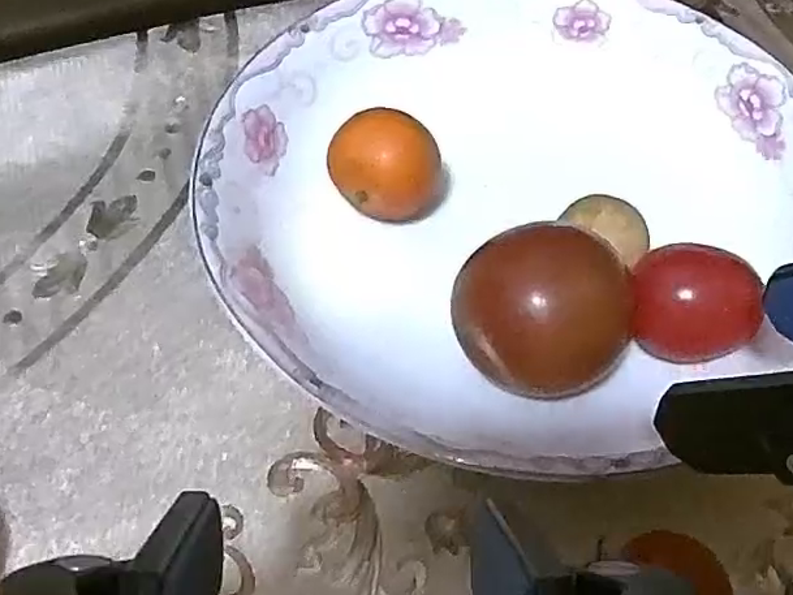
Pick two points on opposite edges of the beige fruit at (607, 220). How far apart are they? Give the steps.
Real size: about 2.2 cm
Opposite edges: (577, 199), (647, 249)
Size in pixels = sqrt((647 - 577)^2 + (249 - 199)^2) = 86 px
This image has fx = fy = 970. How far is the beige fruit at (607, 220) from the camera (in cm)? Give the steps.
Depth = focal length * real size / size in pixels = 970 * 2.2 / 86 = 24.8 cm
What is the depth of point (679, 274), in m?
0.22
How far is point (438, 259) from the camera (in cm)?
26.1
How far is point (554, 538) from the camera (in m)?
0.22
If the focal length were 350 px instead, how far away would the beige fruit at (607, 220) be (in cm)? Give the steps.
Depth = focal length * real size / size in pixels = 350 * 2.2 / 86 = 9.0 cm
